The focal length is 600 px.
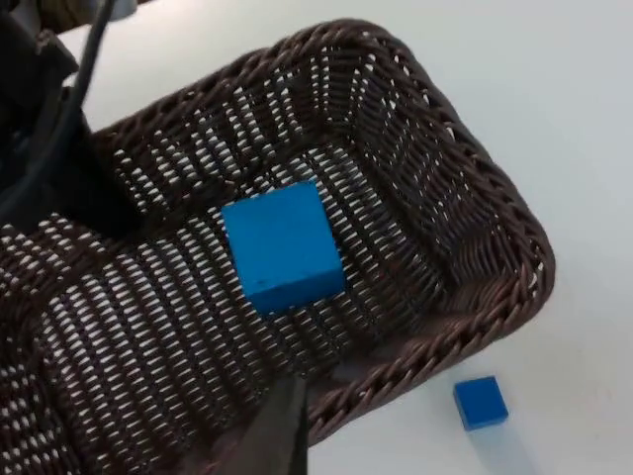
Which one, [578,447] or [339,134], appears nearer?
[578,447]

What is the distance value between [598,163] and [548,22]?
17.3cm

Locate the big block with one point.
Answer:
[282, 246]

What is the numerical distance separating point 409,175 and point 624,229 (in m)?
0.198

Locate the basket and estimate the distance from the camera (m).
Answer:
(465,198), 0.390 m

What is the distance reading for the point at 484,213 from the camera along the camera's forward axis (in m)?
0.375

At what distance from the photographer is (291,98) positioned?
0.475 m

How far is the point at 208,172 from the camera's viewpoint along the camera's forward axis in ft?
1.643

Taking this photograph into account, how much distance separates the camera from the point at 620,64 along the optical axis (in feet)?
1.911

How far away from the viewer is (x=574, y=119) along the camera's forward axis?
22.03 inches

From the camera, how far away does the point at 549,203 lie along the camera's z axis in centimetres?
52.4

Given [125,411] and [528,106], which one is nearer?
[125,411]

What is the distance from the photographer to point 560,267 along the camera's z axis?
49.7cm

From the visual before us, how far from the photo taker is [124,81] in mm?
628

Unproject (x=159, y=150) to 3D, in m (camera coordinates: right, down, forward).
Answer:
(-0.118, -0.079, 0.459)

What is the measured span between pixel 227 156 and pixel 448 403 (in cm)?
26.2

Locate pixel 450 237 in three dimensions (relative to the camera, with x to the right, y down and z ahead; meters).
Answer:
(0.097, -0.012, 0.434)

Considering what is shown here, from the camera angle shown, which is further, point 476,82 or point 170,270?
point 476,82

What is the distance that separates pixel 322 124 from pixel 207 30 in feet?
0.740
